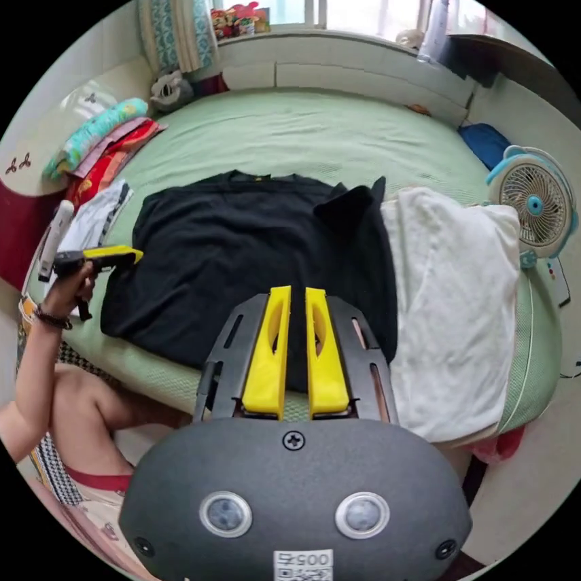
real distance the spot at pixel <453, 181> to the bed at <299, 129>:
542 millimetres
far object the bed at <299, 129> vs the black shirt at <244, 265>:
The bed
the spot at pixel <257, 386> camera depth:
64 millimetres
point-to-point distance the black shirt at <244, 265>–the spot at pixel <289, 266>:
77 millimetres
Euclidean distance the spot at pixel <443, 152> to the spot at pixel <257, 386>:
981 millimetres
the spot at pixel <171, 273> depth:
319 millimetres
